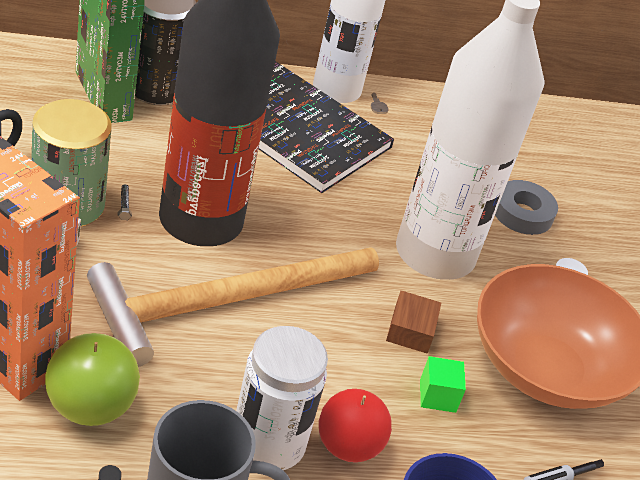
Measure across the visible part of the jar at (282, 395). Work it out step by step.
True size ≈ 6.3 cm
Endpoints: (242, 384), (317, 406)
Apparent size = √((317 − 242)² + (406 − 384)²) = 78 px
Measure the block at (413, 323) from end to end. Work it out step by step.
True size ≈ 5.2 cm
Endpoints: (407, 346), (421, 297)
Apparent size = √((421 − 407)² + (346 − 297)²) = 51 px
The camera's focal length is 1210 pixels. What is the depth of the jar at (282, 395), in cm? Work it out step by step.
Distance from the camera = focal length × true size / apparent size = 1210 × 6.3 / 78 = 97.7 cm
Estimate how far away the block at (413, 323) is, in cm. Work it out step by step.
Distance from the camera = focal length × true size / apparent size = 1210 × 5.2 / 51 = 123.4 cm
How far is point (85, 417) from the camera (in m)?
0.996
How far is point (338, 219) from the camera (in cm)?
128.5
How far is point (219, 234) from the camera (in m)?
1.211
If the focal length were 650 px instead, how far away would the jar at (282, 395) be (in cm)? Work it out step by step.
Distance from the camera = focal length × true size / apparent size = 650 × 6.3 / 78 = 52.5 cm
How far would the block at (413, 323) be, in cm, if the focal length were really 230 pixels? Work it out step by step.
Distance from the camera = focal length × true size / apparent size = 230 × 5.2 / 51 = 23.5 cm
